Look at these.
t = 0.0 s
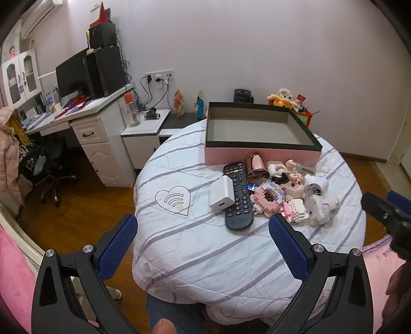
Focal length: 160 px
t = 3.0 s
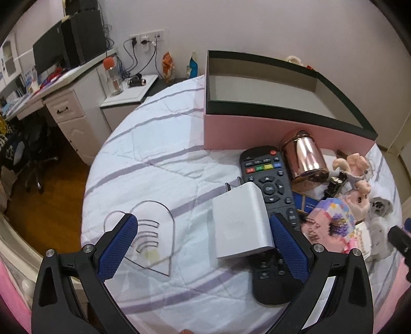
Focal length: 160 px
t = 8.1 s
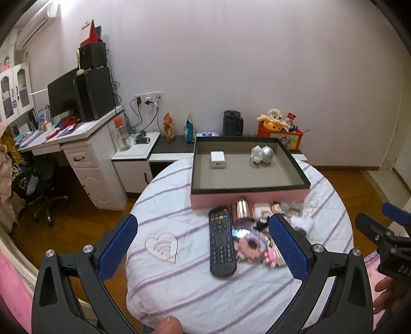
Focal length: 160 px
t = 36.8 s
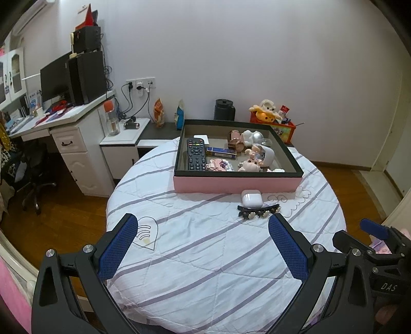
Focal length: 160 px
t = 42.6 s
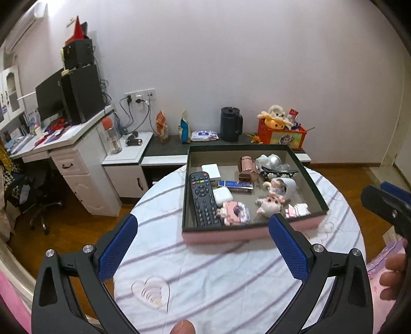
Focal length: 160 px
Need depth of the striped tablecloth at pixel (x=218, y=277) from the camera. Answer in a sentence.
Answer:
The depth of the striped tablecloth at pixel (x=218, y=277) is 8.3 inches.
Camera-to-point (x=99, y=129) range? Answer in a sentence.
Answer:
Looking through the camera, point (x=99, y=129) is about 34.7 inches away.
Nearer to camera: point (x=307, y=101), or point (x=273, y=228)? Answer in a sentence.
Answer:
Between point (x=273, y=228) and point (x=307, y=101), the nearer to the camera turns out to be point (x=273, y=228).
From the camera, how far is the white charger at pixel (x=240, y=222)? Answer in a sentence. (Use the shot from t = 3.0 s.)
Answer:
The camera's distance to the white charger at pixel (x=240, y=222) comes out to 4.1 inches.
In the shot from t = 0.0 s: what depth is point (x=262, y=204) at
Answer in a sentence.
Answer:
Relative to the camera, point (x=262, y=204) sits at a depth of 9.5 inches.
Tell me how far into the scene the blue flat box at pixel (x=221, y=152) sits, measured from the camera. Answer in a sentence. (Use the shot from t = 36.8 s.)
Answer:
The estimated depth of the blue flat box at pixel (x=221, y=152) from the camera is 15.9 inches.
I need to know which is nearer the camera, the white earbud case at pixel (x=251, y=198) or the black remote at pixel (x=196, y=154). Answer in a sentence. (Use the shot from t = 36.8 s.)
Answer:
Of the white earbud case at pixel (x=251, y=198) and the black remote at pixel (x=196, y=154), the camera is closer to the white earbud case.
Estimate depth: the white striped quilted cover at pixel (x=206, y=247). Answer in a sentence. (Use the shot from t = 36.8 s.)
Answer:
The white striped quilted cover at pixel (x=206, y=247) has a depth from the camera of 9.2 inches.
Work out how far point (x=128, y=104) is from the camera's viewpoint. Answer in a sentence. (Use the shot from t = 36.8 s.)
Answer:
The distance between the lens and point (x=128, y=104) is 45.1 inches.
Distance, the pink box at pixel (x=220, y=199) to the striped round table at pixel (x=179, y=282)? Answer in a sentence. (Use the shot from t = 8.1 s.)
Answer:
The pink box at pixel (x=220, y=199) and the striped round table at pixel (x=179, y=282) are 7.3 inches apart.
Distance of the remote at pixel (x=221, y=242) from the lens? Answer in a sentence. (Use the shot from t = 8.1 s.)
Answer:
The remote at pixel (x=221, y=242) lies at roughly 10.3 inches from the camera.
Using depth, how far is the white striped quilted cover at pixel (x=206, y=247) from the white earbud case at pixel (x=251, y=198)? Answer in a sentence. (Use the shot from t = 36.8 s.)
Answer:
In the real scene, the white striped quilted cover at pixel (x=206, y=247) and the white earbud case at pixel (x=251, y=198) are separated by 5.1 inches, point to point.
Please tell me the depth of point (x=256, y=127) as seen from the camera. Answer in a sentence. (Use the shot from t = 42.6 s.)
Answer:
Measured from the camera, point (x=256, y=127) is 46.8 inches away.
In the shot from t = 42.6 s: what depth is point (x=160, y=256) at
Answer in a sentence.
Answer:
Point (x=160, y=256) lies at roughly 9.5 inches from the camera.
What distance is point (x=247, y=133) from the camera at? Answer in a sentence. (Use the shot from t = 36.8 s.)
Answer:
The estimated depth of point (x=247, y=133) from the camera is 16.6 inches.
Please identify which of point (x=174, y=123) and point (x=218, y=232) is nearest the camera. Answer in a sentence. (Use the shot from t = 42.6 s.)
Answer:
Point (x=174, y=123) and point (x=218, y=232) differ in depth, and the closer of them is point (x=218, y=232).
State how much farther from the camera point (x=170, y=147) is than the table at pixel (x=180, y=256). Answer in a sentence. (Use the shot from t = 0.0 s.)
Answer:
The depth offset of point (x=170, y=147) relative to the table at pixel (x=180, y=256) is 7.5 inches.
